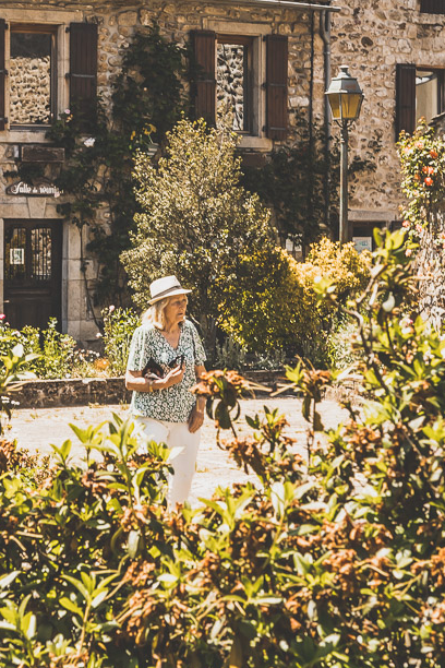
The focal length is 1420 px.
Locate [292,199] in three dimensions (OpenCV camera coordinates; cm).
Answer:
(106, -204, 2148)

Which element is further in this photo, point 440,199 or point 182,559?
point 440,199

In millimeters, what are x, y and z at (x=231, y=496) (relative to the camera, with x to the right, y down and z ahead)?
(16, 280, 2453)

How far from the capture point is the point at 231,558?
234 cm

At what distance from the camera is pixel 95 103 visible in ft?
65.7

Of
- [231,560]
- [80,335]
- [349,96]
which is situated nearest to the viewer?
[231,560]

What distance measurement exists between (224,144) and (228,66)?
29.8ft

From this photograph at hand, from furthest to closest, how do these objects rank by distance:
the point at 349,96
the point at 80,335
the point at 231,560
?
the point at 80,335
the point at 349,96
the point at 231,560

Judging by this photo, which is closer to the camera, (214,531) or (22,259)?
(214,531)

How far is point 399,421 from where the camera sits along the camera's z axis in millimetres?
2525

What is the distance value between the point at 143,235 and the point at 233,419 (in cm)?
1590

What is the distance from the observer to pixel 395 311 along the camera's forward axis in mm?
2678

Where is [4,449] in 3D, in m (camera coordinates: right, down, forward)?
(-0.45, 0.24, 2.93)

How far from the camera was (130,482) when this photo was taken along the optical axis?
9.11ft

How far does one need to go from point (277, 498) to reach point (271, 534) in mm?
104

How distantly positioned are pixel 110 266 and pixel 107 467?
56.2ft

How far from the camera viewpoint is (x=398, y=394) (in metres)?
2.56

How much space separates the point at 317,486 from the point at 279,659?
425mm

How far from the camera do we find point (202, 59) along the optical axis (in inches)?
824

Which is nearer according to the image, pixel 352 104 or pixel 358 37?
pixel 352 104

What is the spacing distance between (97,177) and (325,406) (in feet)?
19.1

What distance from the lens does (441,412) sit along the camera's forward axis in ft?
8.36

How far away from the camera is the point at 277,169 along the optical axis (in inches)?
844
